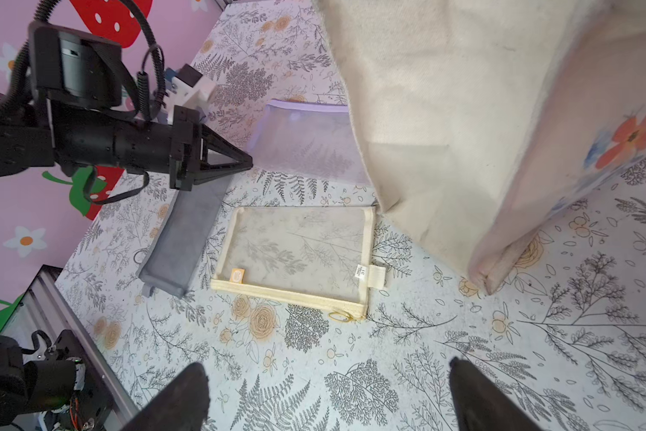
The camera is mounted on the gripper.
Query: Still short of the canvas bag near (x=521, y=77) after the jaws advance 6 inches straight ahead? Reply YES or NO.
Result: NO
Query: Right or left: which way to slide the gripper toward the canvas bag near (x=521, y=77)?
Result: The answer is right.
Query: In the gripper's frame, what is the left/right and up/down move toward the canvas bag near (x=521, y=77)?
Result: It's 3.6 inches right and 3.2 inches up.
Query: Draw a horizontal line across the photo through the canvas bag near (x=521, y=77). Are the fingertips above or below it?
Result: The fingertips appear below the canvas bag near (x=521, y=77) in the photo.
